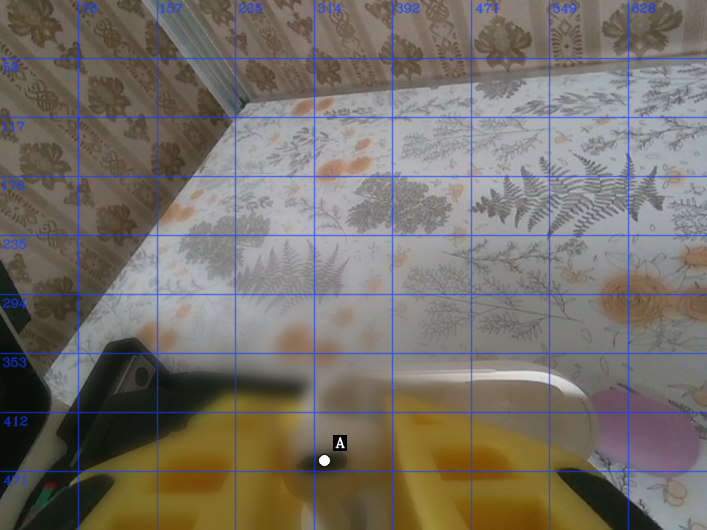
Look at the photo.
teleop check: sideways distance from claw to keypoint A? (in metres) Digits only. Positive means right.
-0.002
